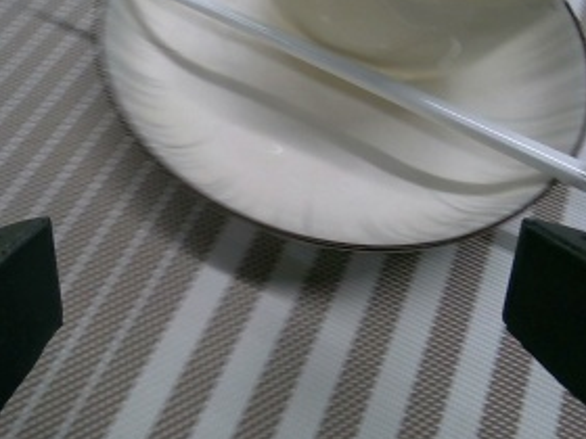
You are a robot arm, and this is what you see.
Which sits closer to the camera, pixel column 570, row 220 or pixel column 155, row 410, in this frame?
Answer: pixel column 155, row 410
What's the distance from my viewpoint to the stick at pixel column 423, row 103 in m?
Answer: about 0.167m
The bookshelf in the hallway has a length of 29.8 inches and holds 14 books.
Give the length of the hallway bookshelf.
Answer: 29.8 inches
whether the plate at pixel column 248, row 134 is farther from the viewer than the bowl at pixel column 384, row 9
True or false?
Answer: true
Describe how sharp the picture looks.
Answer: Slightly soft and grainy
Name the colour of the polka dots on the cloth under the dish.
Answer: No dots; the cloth is striped.
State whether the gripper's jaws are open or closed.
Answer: Open
